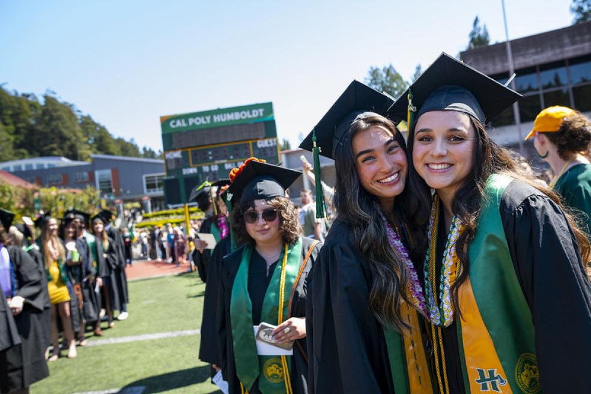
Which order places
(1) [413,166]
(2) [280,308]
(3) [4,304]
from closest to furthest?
(1) [413,166] < (2) [280,308] < (3) [4,304]

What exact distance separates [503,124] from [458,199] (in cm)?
1880

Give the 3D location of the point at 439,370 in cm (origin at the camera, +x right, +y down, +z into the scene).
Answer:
(58, 70, 167)

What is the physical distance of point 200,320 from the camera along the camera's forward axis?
7793 mm

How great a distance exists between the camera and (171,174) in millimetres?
18438

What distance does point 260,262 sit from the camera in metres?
2.80

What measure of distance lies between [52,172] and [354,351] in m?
64.4

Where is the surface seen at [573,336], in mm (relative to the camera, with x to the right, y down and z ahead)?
(835, 419, 1234)

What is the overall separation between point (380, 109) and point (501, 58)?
18129mm

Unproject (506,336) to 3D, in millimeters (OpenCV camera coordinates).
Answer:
(705, 467, 1376)

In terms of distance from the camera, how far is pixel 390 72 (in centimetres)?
5616

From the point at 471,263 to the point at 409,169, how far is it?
0.59 meters

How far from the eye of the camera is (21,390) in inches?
163

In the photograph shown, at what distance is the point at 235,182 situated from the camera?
2984 millimetres

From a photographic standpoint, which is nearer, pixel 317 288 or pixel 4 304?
pixel 317 288

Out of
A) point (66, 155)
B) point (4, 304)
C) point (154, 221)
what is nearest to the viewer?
point (4, 304)

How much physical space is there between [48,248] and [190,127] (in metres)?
13.3

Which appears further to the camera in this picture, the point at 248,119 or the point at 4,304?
the point at 248,119

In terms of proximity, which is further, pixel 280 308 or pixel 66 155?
pixel 66 155

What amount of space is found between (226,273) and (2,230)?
290 centimetres

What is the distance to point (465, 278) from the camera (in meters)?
1.48

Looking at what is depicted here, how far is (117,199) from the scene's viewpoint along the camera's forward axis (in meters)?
52.3

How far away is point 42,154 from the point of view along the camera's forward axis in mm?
77750
